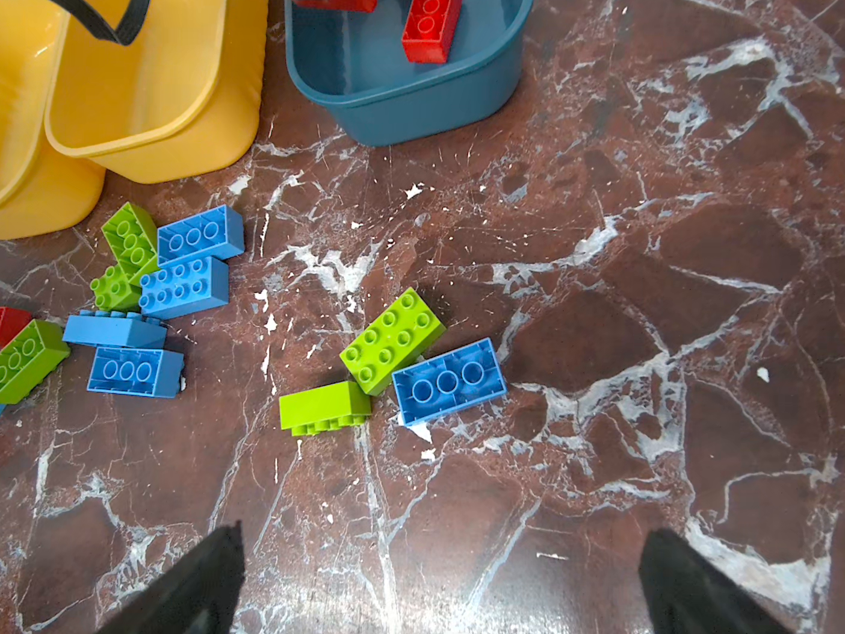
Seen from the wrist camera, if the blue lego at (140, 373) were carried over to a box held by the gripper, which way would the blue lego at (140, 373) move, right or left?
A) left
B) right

B)

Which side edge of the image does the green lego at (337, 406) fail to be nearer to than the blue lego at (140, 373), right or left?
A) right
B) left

B)

